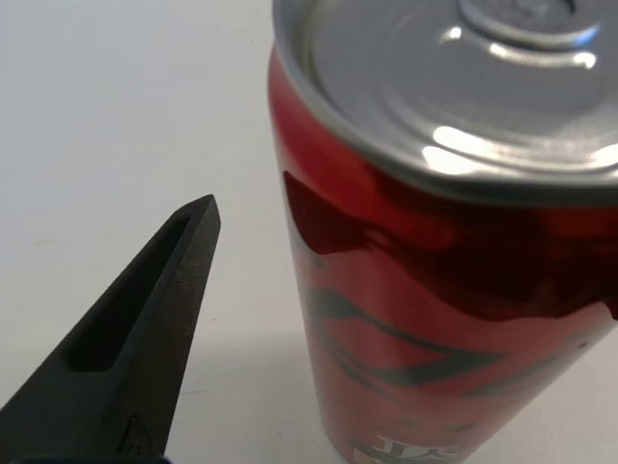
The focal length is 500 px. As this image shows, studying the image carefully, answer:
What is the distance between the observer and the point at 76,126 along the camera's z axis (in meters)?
0.27

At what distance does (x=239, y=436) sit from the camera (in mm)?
182

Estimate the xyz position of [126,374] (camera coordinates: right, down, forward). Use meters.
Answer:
(-0.026, 0.021, 0.077)

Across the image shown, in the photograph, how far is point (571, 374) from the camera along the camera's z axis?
0.611ft

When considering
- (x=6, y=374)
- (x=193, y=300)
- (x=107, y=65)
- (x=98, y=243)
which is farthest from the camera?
(x=107, y=65)

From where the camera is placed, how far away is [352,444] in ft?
0.46

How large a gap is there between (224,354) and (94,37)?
0.21 meters

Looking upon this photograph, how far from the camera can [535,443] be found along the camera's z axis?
0.17 meters

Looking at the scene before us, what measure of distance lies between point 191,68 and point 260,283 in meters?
0.14

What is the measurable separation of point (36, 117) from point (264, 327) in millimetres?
168

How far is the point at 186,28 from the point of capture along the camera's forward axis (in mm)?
304

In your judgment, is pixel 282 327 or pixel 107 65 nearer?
pixel 282 327

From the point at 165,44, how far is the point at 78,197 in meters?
0.11

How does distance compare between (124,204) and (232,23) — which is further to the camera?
(232,23)

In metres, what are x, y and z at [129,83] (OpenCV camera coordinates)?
(-0.095, -0.080, 0.281)

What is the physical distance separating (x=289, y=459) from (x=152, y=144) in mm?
162

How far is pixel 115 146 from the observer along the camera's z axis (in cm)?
25.8

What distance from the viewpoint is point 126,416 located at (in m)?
0.08

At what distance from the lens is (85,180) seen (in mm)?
247

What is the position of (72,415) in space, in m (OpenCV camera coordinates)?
(-0.031, 0.024, 0.071)

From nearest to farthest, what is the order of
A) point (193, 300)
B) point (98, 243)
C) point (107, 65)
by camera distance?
point (193, 300) → point (98, 243) → point (107, 65)

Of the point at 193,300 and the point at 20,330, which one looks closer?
the point at 193,300
